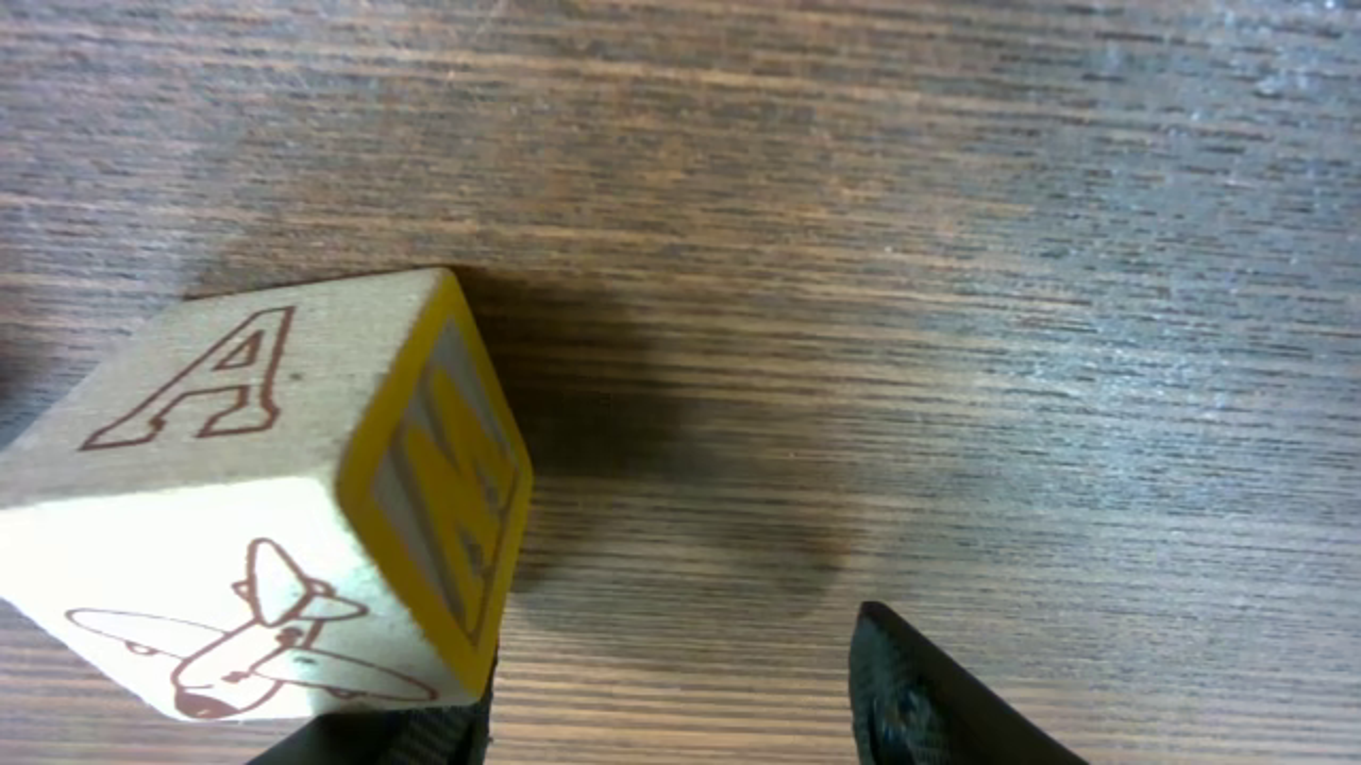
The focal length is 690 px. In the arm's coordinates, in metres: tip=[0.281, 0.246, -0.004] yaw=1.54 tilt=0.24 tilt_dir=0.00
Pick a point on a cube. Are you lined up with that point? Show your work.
Cube: at (266, 487)
Spot straight below the gripper: (672, 591)
Gap right in the image ≈ -0.027 m
Gap up in the image ≈ 0.052 m
Image right, in the arm's axes = (cos(yaw), sin(yaw)) = (cos(1.54), sin(1.54)) = (0.031, 1.000)
Image up, in the arm's axes = (-sin(yaw), cos(yaw)) = (-1.000, 0.031)
Move = gap right × image right + gap up × image up = -0.027 × (0.031, 1.000) + 0.052 × (-1.000, 0.031) = (-0.053, -0.025) m
New position = tip + move = (0.281, 0.246) + (-0.053, -0.025) = (0.228, 0.221) m
Length of the move = √((-0.053)² + (-0.025)²) = 0.059 m
Lined up (within 0.02 m)? 0.059 ≥ 0.02, so no
